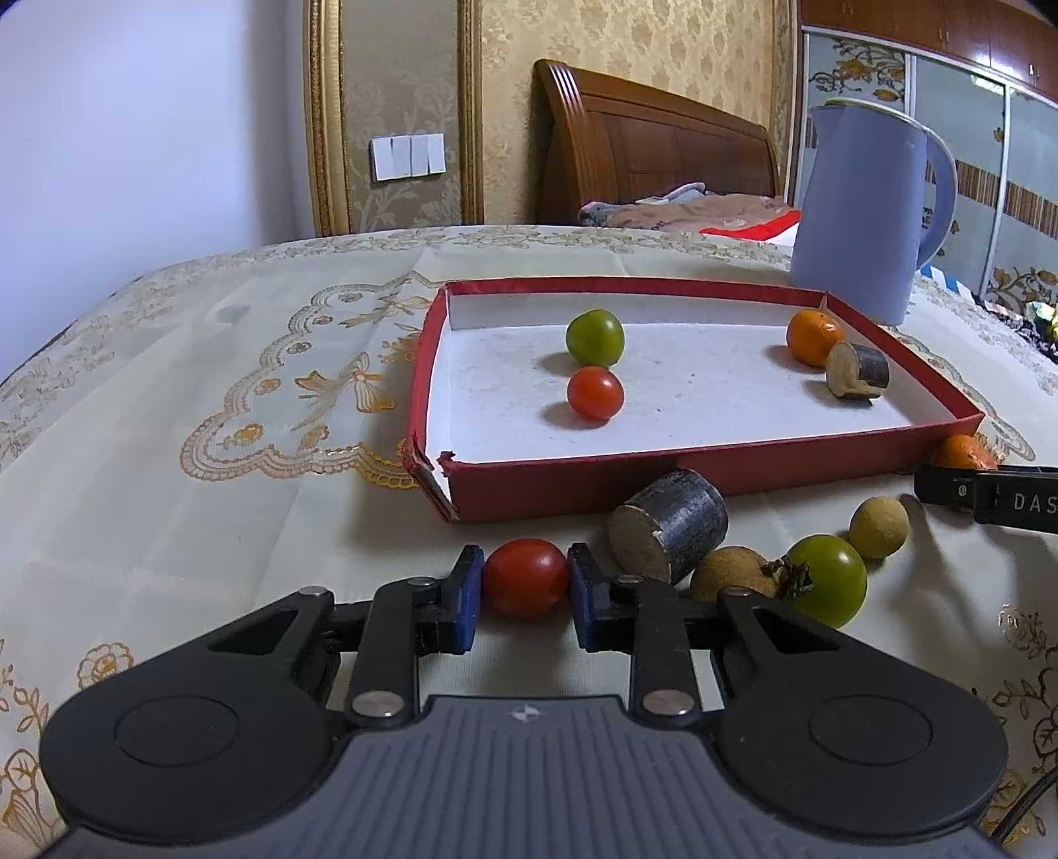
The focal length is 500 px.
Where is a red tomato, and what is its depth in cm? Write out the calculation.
Location: (525, 577)
Opposite edges: (525, 538), (525, 620)
Size in pixels = 620 - 538 = 82 px
Physical size ≈ 2.4 cm
Depth = focal length * physical size / size in pixels = 500 * 2.4 / 82 = 14.6 cm
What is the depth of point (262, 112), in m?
0.680
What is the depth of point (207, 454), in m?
0.219
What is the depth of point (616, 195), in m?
1.238
